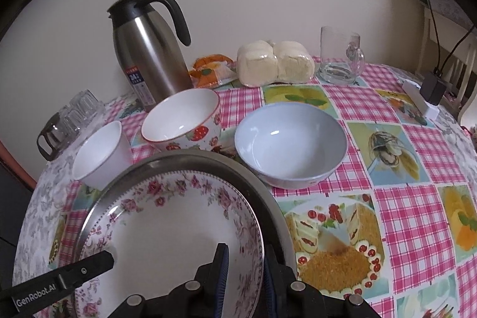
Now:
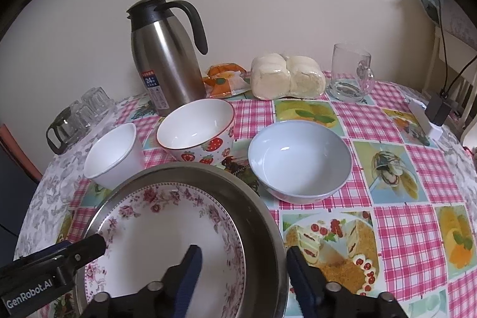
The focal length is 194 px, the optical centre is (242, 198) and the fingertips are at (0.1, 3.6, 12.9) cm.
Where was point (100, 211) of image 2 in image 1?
[92, 212]
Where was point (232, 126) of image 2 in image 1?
[218, 113]
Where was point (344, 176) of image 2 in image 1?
[339, 156]
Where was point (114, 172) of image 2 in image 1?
[102, 171]
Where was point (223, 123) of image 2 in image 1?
[207, 111]
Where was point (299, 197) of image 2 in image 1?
[293, 181]
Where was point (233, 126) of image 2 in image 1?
[218, 114]
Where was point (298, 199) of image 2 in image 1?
[292, 183]
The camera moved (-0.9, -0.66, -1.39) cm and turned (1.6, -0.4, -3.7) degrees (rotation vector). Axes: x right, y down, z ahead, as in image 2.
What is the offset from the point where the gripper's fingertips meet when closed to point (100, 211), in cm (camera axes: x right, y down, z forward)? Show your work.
In image 1: (92, 212)
Lens distortion: too large to triangulate
Depth by eye ~ 18.5 cm
Right of the camera ~ -16.9 cm
Down from the camera ~ 1.5 cm
Offset = (right, down, depth) - fingertips = (-16.9, 1.5, 18.5) - (0.1, 3.6, 12.9) = (-17.0, -2.1, 5.6) cm
Is that point where the fingertips would close? no
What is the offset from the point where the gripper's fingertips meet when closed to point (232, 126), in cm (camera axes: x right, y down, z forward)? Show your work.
In image 1: (218, 113)
Lens distortion: small
Without the rotation = (218, 113) rotated by (-1.6, 0.4, 3.7) degrees = (225, 118)
Disparity in y = 118 - 126 = -8 px, too small to triangulate
Depth by eye ~ 22.8 cm
Right of the camera ~ -1.2 cm
Down from the camera ~ -8.9 cm
Offset = (right, down, depth) - fingertips = (-1.2, -8.9, 22.8) - (0.1, 3.6, 12.9) = (-1.3, -12.5, 9.9) cm
Is that point where the fingertips would close? no
